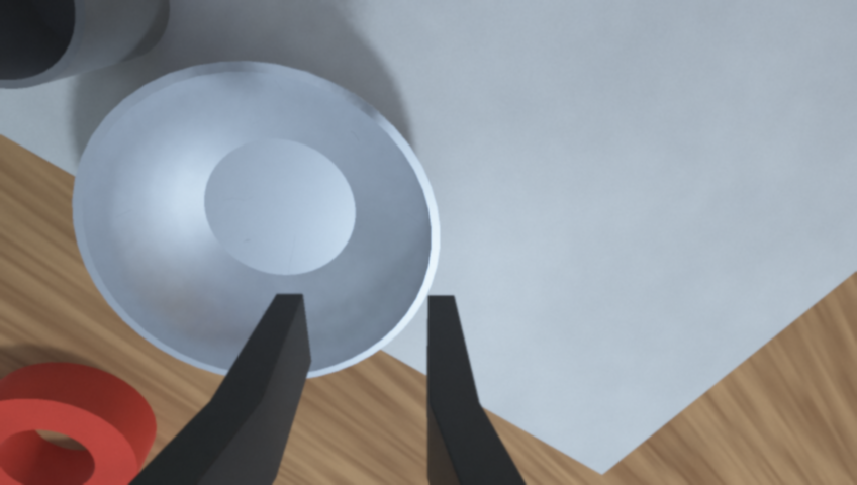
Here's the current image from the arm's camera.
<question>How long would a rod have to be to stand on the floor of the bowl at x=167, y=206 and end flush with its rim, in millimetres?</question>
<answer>26</answer>
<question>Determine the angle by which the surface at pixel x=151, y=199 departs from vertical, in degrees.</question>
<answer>51</answer>
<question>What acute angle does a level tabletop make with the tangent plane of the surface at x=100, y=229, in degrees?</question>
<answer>74</answer>
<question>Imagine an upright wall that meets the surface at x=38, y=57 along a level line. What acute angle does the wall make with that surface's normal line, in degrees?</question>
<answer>89</answer>
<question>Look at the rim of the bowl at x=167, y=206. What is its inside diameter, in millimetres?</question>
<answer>94</answer>
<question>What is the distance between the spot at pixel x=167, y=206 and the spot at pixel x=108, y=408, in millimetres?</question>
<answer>85</answer>
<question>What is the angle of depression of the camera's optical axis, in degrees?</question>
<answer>63</answer>
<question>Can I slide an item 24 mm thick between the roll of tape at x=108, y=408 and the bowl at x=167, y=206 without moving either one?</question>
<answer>Yes</answer>
